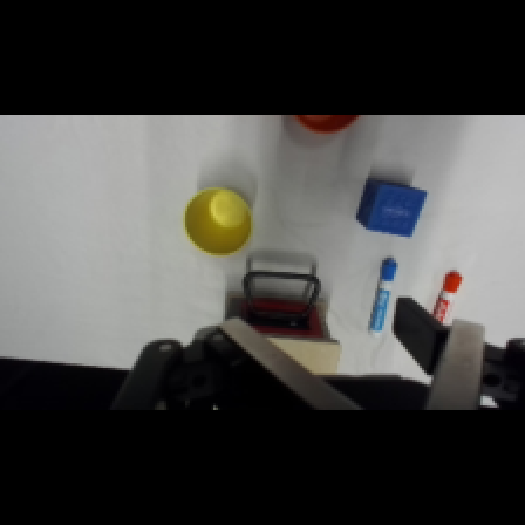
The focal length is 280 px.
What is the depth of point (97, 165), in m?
0.380
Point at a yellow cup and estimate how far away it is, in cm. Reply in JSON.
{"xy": [219, 221], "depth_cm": 39.5}
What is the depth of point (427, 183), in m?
0.365
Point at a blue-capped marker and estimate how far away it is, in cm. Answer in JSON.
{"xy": [383, 294], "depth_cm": 40.3}
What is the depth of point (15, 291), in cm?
46.1
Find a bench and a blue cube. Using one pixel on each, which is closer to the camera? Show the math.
Bench: at (94, 235), depth ≈ 41.7 cm
Blue cube: at (392, 207), depth ≈ 32.5 cm
Depths: 32.5 < 41.7
Closer: blue cube
